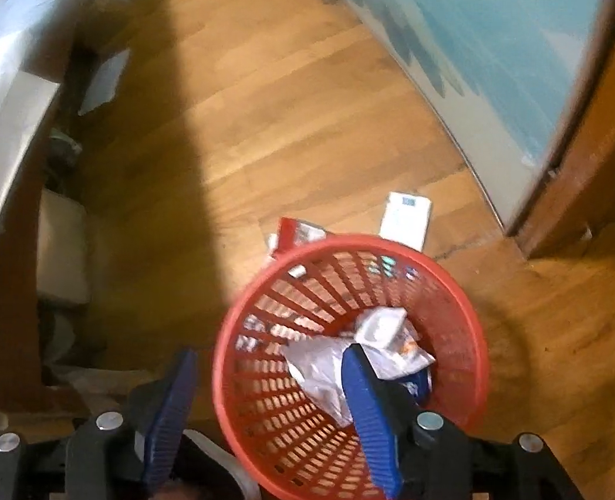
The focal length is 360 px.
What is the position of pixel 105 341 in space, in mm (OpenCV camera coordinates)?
(-478, 220, 739)

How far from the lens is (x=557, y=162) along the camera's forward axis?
32.3cm

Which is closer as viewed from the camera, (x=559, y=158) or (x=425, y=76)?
(x=559, y=158)

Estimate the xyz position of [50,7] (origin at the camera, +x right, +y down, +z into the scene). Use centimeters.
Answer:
(-60.9, -61.5, 55.6)

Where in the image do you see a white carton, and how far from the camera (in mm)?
(407, 219), 622 mm

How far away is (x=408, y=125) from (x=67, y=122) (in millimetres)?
1148

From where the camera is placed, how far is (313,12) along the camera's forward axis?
841 mm

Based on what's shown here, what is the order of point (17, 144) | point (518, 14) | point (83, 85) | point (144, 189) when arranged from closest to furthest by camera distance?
point (518, 14)
point (17, 144)
point (144, 189)
point (83, 85)

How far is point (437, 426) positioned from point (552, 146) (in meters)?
0.364

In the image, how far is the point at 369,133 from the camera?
0.687 m

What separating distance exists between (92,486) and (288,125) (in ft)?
2.527

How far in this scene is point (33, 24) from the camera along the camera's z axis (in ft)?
1.628

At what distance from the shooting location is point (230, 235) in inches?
28.09

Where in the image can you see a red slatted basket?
[267,361]

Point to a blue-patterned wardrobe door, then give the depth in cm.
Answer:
(473,7), 30.2 cm

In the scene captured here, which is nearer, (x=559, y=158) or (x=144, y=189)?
(x=559, y=158)

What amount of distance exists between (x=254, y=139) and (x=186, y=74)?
0.379m

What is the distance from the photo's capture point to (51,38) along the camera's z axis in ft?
1.826

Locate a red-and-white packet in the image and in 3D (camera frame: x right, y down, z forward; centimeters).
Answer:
(297, 232), at (-1.8, -3.3, 66.3)

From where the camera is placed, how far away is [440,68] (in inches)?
20.01

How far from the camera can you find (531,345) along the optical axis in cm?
50.4
